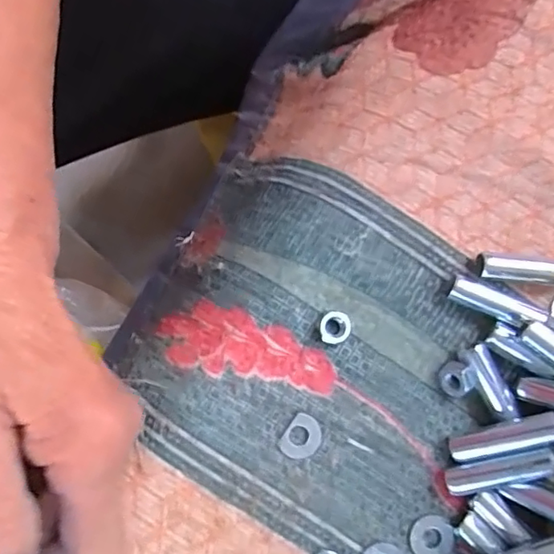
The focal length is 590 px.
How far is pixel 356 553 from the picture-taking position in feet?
0.790

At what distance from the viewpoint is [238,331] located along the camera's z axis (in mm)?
244

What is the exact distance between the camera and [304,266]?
0.248m

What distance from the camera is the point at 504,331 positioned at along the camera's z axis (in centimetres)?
24.4

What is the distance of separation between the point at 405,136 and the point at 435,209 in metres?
0.034

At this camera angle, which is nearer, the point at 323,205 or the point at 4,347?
the point at 4,347

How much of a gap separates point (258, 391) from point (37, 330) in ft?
0.297

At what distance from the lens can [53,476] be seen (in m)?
0.185

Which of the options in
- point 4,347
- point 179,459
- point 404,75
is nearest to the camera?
point 4,347

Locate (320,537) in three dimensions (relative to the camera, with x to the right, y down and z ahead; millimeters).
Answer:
(18, 107, 241)

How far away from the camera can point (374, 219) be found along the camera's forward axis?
0.250 meters

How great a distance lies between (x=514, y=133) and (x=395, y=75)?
5.8cm

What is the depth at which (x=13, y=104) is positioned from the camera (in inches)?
8.70

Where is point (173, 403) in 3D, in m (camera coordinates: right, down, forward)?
(-0.042, 0.052, 0.239)

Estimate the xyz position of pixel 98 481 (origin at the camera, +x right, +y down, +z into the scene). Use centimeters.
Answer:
(-5.6, 6.5, 18.5)

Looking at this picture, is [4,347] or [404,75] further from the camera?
[404,75]

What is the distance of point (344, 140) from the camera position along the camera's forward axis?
0.841ft

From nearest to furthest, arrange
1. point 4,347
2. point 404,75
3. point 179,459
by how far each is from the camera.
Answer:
point 4,347 → point 179,459 → point 404,75

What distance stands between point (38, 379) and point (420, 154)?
0.572 feet

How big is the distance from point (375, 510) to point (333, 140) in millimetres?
158

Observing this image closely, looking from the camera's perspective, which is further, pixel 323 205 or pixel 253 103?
pixel 253 103

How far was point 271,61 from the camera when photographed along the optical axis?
12.49 inches

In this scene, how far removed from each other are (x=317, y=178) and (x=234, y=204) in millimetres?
53
